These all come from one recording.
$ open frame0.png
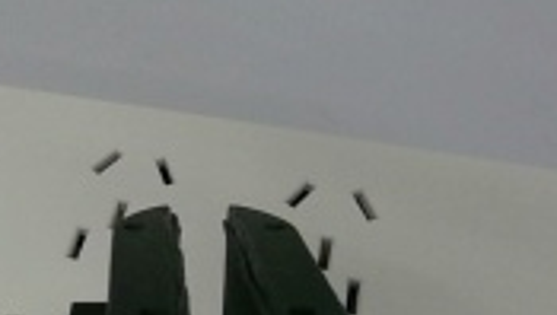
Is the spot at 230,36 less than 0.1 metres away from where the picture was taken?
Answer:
no
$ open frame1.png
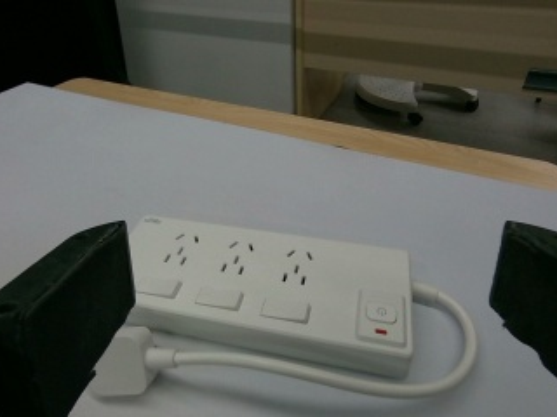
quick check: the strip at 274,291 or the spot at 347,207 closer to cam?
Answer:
the strip at 274,291
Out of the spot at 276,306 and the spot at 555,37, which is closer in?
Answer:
the spot at 276,306
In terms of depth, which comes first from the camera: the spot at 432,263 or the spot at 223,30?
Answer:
the spot at 432,263
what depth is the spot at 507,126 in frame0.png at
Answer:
0.209 metres
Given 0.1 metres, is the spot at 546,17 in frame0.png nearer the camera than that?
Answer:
no
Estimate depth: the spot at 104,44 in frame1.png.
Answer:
1.289 metres
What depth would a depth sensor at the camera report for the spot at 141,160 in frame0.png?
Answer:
0.156 metres
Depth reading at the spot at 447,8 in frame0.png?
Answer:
0.244 metres
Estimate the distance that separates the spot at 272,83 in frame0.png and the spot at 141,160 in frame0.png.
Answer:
0.067 metres
